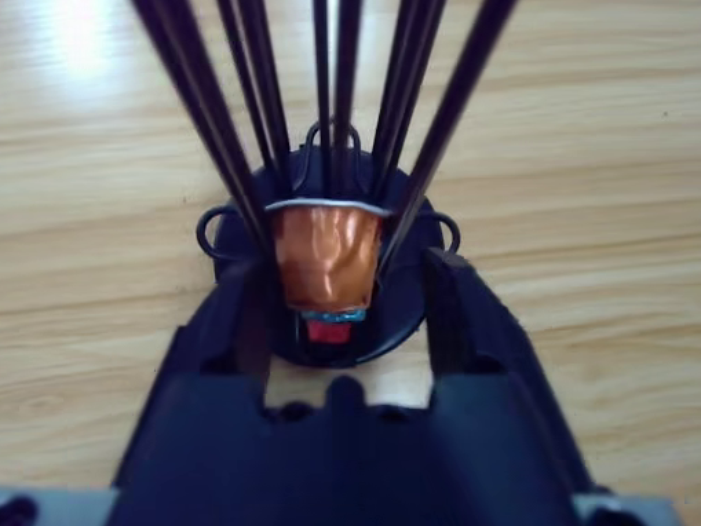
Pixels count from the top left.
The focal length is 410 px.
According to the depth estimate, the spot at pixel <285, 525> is 4.6 cm from the camera.
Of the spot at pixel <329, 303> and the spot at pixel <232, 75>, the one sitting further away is the spot at pixel <232, 75>.
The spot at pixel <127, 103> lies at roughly 22.1 cm from the camera.
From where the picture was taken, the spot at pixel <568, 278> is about 20.9 cm away.
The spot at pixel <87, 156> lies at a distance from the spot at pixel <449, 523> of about 23.8 cm.
